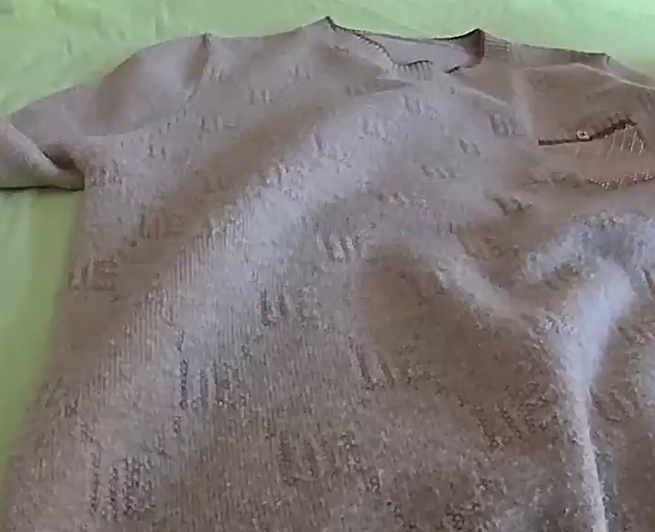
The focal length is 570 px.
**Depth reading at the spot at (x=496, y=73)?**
Approx. 468 mm.

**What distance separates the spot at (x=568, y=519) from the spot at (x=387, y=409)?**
Approx. 69 mm.

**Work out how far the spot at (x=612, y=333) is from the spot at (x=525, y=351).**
Approx. 53 mm.

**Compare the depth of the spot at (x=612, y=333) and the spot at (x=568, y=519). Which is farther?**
The spot at (x=612, y=333).

